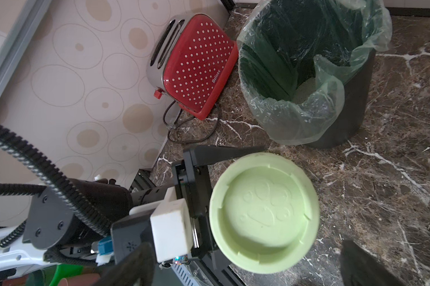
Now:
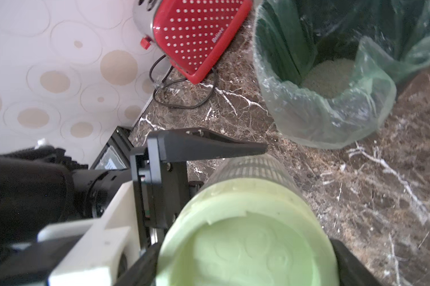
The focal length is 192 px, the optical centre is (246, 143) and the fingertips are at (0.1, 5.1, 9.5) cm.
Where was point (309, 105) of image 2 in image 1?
[285, 111]
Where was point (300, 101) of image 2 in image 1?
[279, 110]
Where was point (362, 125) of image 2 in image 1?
[326, 117]
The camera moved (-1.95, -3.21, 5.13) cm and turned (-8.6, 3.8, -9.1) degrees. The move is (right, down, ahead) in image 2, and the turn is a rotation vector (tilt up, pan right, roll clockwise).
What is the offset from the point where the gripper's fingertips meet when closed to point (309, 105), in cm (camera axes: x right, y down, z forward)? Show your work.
In image 1: (285, 111)
Lens distortion: small
With the camera's turn undone = (285, 111) rotated by (8.6, -3.8, 9.1) degrees = (280, 87)
Shift in x = 280 - 309 = -29 px
Pixels from centre = 280 - 246 = 34 px
Depth = (focal length × move right - pixels from centre × move ahead) / shift = (192 × (-1.95) - 34 × 5.13) / (-29) = (-374.4 - 174.42) / (-29) = -548.82 / (-29) = 18.9 cm
Right of the camera ≈ 6.2 cm
Down from the camera ≈ -3.5 cm
From the fingertips = (right, down, depth) - fingertips = (6.2, -3.5, 18.9) - (0.1, 5.1, 9.5) = (6.1, -8.6, 9.4) cm
Between the fingers? no
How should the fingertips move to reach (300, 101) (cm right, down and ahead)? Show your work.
In image 1: (279, 110)
Lens distortion: small
With the camera's turn undone = (279, 110) rotated by (8.6, -3.8, 9.1) degrees = (274, 85)
Shift in x = 274 - 300 = -26 px
Pixels from centre = 274 - 246 = 28 px
Depth = (focal length × move right - pixels from centre × move ahead) / shift = (192 × (-1.95) - 28 × 5.13) / (-26) = (-374.4 - 143.64) / (-26) = -518.04 / (-26) = 19.9 cm
Right of the camera ≈ 5.6 cm
Down from the camera ≈ -4.1 cm
From the fingertips = (right, down, depth) - fingertips = (5.6, -4.1, 19.9) - (0.1, 5.1, 9.5) = (5.5, -9.2, 10.4) cm
Between the fingers? no
